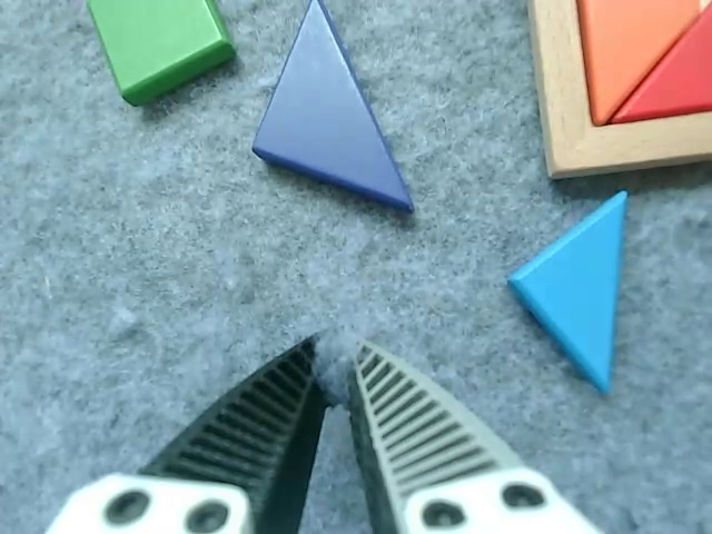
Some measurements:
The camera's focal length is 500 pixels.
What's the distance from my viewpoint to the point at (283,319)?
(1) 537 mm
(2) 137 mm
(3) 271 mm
2
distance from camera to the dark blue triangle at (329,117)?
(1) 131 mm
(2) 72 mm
1
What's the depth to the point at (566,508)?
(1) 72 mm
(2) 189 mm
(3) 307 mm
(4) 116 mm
1
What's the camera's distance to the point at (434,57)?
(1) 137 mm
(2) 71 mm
1
